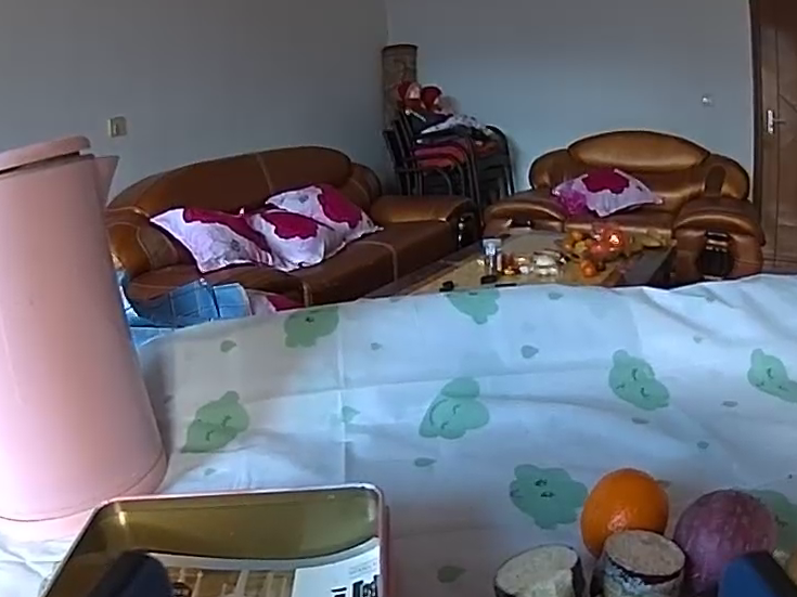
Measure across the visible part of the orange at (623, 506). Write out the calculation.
Physical size ≈ 4.3 cm
Endpoints: (580, 522), (665, 492)
Size in pixels = sqrt((665 - 580)^2 + (522 - 492)^2) = 90 px
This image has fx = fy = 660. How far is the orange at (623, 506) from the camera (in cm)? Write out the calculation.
Depth = focal length * physical size / size in pixels = 660 * 4.3 / 90 = 31.5 cm
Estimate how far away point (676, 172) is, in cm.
363.2
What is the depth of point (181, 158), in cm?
297.2
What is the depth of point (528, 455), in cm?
41.7
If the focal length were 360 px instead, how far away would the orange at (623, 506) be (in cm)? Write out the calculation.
Depth = focal length * physical size / size in pixels = 360 * 4.3 / 90 = 17.2 cm
